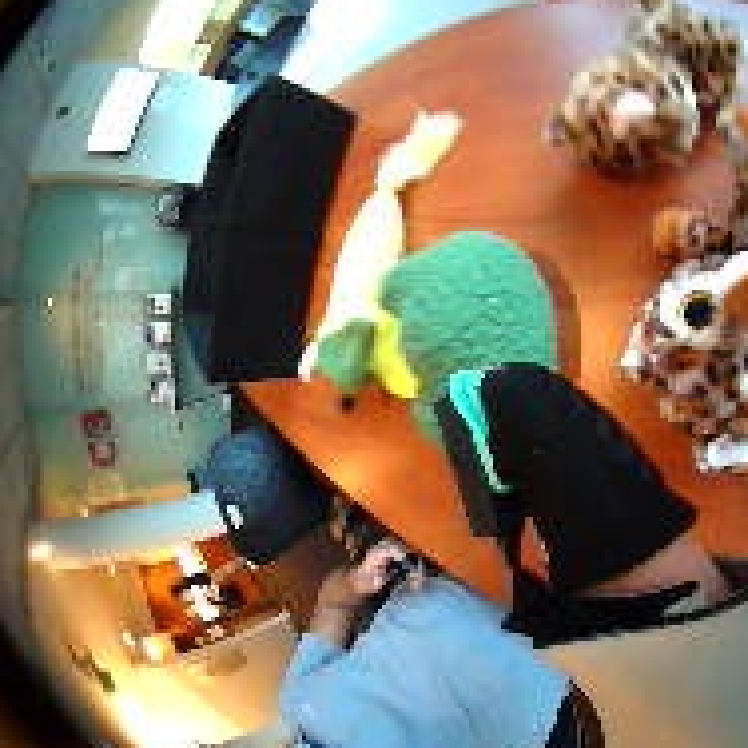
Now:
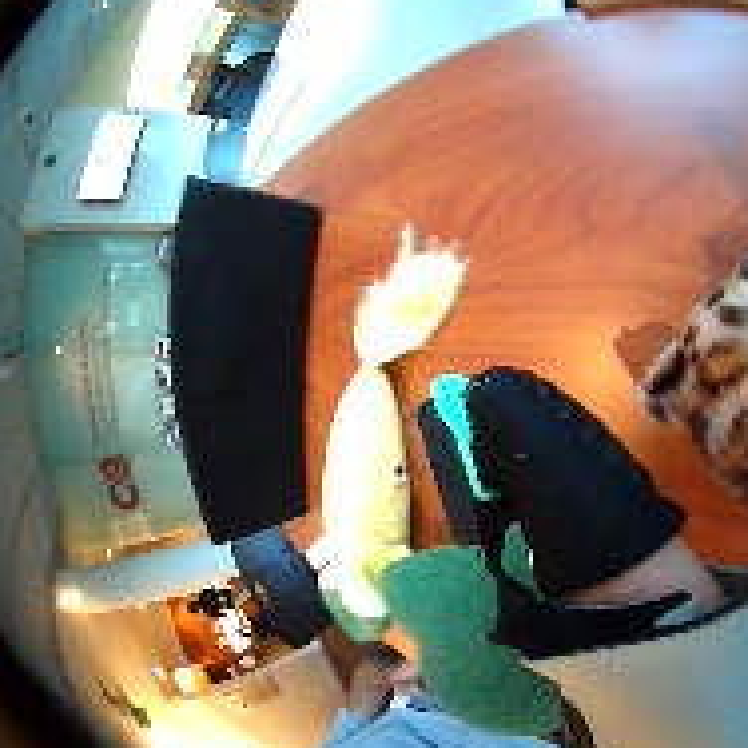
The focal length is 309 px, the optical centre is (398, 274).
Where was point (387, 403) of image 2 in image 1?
[396, 217]
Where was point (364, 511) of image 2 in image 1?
[369, 285]
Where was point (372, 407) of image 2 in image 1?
[383, 214]
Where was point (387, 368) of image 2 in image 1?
[399, 193]
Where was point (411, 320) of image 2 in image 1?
[421, 157]
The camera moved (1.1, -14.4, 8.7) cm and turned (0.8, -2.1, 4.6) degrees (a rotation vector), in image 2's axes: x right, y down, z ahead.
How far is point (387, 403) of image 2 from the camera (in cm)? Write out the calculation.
In image 1: (396, 217)
Lens distortion: too large to triangulate
Depth: about 20.3 cm
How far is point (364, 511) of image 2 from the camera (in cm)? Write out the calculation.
In image 1: (369, 285)
Lens distortion: too large to triangulate
Depth: about 17.8 cm
